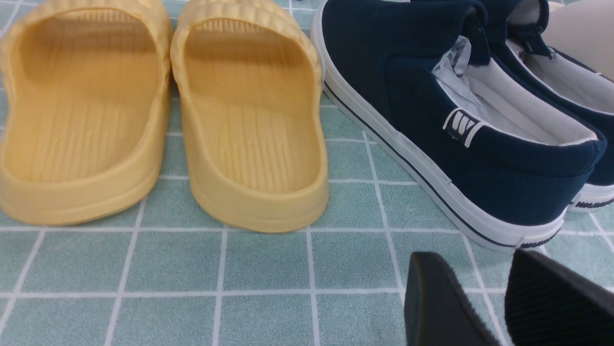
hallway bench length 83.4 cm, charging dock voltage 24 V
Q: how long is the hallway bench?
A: 83.4 cm
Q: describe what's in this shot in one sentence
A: A pair of yellow slip-on clogs and a pair of navy shoes with white soles sit on a green tiled floor, with dark gripper fingers at the lower right.
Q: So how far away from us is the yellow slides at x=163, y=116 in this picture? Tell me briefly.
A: In camera coordinates, the yellow slides at x=163, y=116 has a depth of 12 in.
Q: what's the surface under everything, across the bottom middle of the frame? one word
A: Tile
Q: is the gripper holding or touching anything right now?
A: No, the gripper isn't holding or touching anything.
